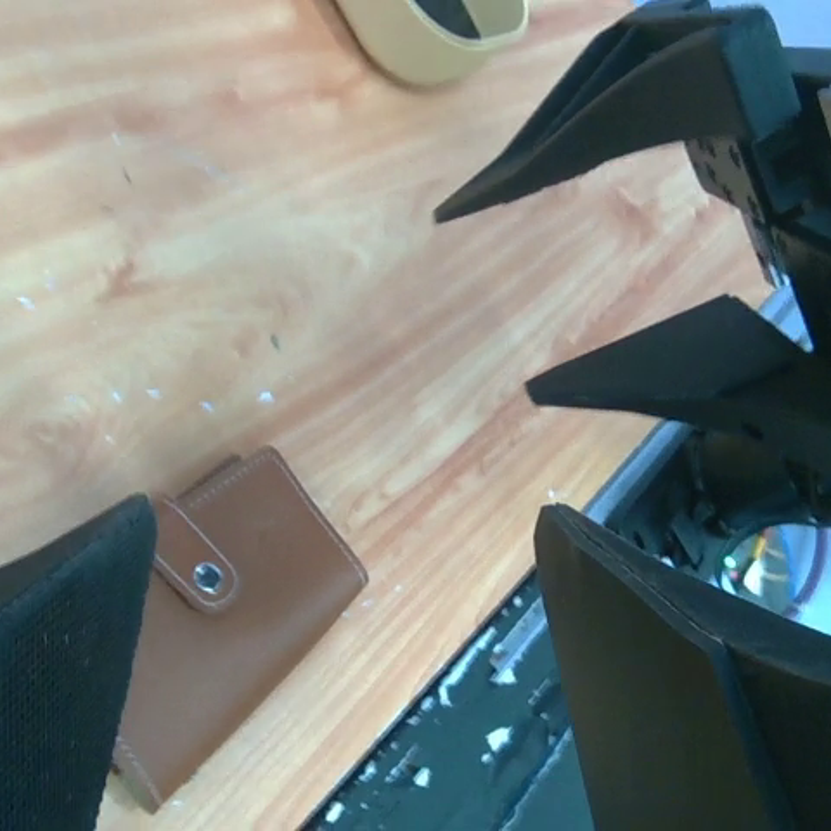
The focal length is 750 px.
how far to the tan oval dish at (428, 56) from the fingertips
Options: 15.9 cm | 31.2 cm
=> 31.2 cm
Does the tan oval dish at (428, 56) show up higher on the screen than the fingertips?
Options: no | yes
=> yes
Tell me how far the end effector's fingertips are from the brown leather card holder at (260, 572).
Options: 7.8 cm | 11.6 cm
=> 11.6 cm
